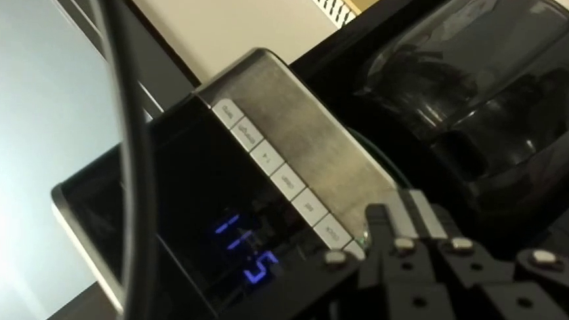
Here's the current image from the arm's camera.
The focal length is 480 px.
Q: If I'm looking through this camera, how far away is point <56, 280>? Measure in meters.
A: 0.661m
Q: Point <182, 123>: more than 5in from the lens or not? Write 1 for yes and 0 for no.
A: 1
